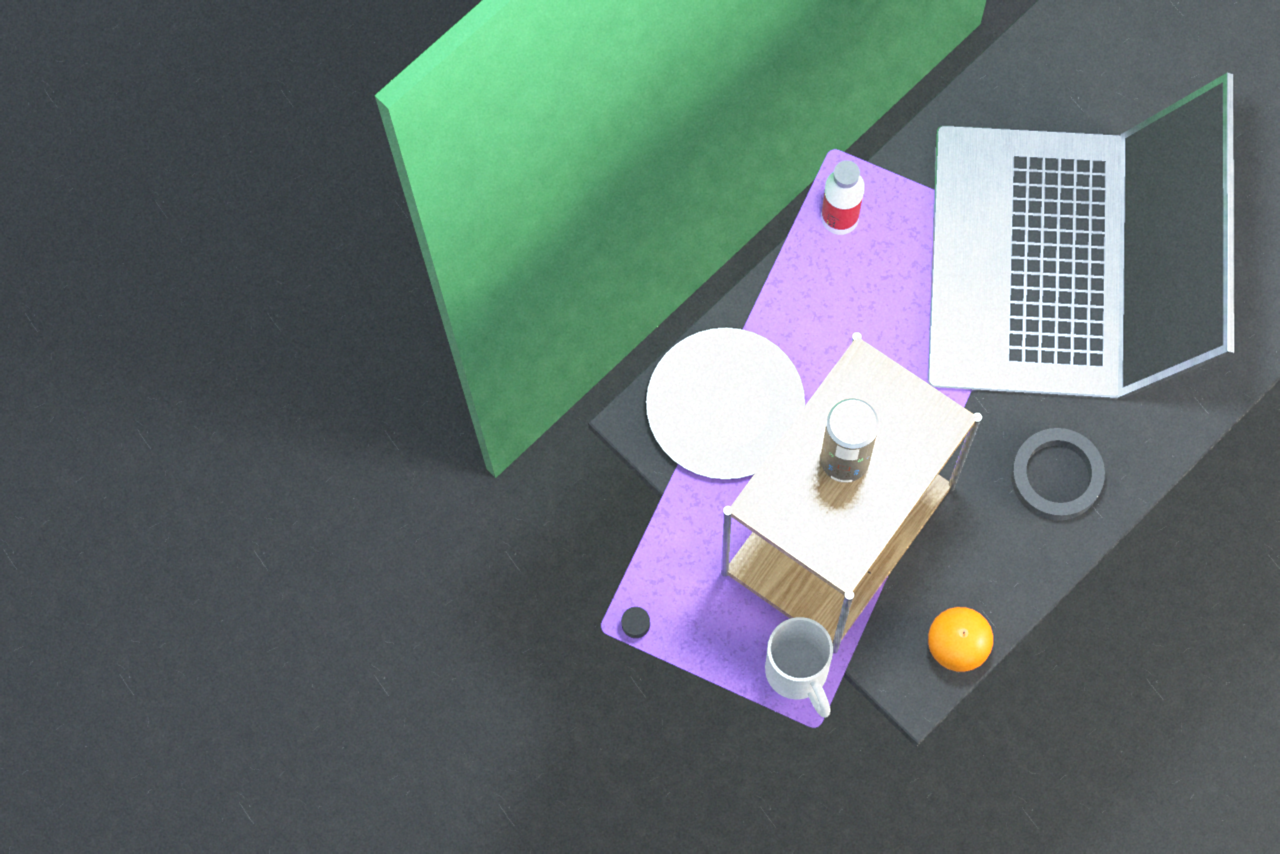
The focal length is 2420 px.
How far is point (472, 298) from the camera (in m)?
3.018
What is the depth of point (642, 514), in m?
3.682
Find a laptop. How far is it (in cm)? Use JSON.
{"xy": [1084, 253], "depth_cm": 289.4}
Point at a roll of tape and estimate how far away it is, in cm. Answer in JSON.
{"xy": [1072, 444], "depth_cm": 281.8}
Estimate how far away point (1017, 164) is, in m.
2.930
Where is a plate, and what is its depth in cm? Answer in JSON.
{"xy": [723, 401], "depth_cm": 285.9}
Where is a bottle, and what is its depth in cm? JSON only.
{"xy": [842, 198], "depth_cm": 282.3}
